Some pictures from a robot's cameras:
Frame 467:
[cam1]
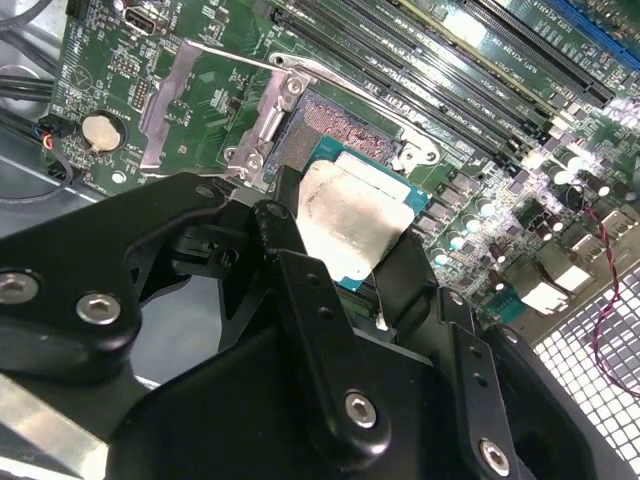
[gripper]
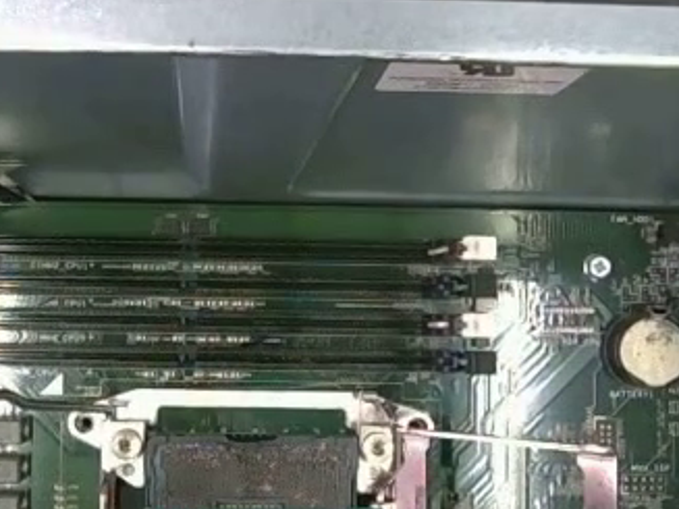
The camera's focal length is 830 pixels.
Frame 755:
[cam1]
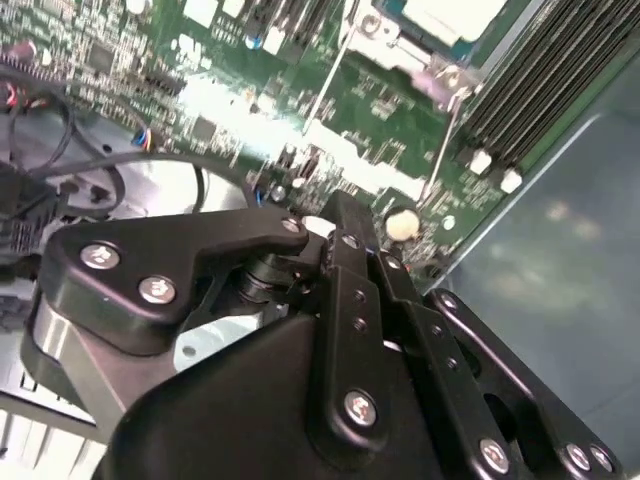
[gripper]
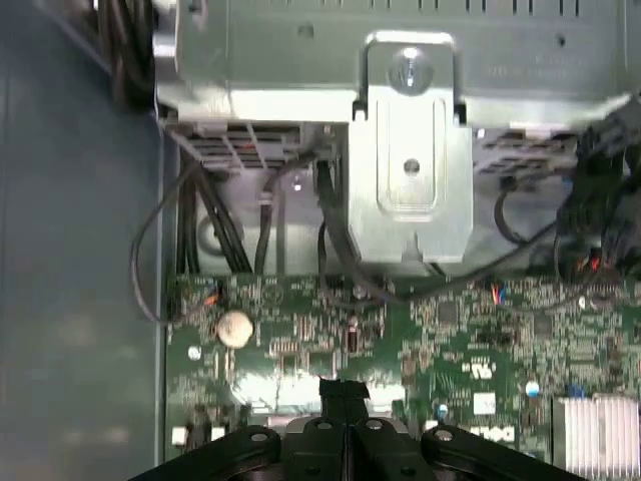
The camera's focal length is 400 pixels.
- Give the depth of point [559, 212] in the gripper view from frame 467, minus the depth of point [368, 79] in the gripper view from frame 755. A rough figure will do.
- 10 cm
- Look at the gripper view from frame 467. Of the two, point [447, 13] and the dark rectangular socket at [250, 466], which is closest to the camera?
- Point [447, 13]
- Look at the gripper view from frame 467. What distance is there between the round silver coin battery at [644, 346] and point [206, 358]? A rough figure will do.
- 12 cm
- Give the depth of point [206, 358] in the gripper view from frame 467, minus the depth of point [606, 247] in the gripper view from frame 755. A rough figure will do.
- 8 cm
